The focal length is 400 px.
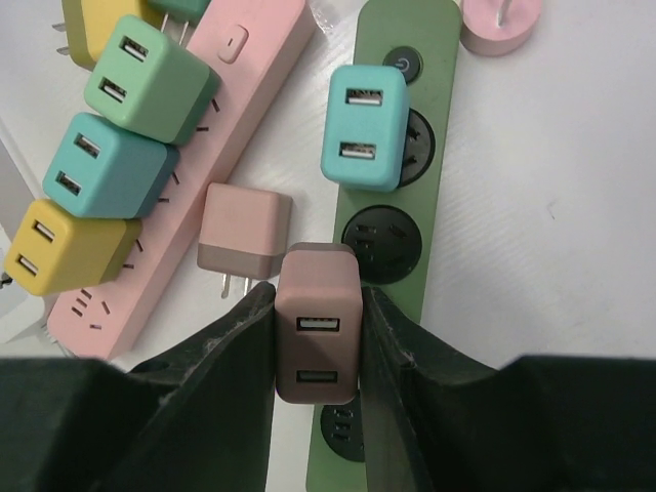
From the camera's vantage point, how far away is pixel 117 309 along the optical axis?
0.22 metres

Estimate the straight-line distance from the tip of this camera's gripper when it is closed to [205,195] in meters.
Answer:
0.10

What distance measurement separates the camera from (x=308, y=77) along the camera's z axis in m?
0.21

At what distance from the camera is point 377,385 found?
9.9 cm

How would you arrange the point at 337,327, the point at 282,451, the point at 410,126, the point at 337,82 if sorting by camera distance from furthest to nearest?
1. the point at 282,451
2. the point at 410,126
3. the point at 337,82
4. the point at 337,327

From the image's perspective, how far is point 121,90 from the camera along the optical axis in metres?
0.16

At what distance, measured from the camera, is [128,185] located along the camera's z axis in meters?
0.18

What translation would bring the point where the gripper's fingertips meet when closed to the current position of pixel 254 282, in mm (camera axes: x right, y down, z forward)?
(-37, 3, 75)

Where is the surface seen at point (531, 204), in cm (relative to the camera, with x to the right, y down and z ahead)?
(10.1, -1.9, 19.6)

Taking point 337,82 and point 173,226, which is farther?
point 173,226

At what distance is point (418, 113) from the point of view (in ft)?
0.58

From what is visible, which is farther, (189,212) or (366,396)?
(189,212)

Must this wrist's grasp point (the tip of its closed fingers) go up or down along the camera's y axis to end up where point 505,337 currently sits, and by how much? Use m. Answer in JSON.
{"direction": "down", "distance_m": 0.030}

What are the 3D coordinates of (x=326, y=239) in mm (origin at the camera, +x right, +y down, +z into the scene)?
(1, -2, 219)

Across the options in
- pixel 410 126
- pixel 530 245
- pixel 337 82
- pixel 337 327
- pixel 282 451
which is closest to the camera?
pixel 337 327

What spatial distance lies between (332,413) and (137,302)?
11.8 centimetres

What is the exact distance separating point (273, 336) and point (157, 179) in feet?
0.38

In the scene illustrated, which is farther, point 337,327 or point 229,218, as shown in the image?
point 229,218

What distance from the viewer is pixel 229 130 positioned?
195 millimetres

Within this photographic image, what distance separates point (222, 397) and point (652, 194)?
0.21 meters

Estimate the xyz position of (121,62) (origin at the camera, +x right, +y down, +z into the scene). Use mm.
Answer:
(-79, -70, 154)

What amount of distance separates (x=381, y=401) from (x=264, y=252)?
120mm

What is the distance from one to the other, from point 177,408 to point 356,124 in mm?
109

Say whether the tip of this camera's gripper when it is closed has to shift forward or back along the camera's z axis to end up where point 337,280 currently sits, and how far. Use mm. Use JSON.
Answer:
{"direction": "back", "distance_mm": 28}

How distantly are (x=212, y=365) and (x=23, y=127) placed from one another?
268 mm

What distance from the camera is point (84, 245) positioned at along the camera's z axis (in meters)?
0.18

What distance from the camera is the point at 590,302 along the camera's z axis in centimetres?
19.5
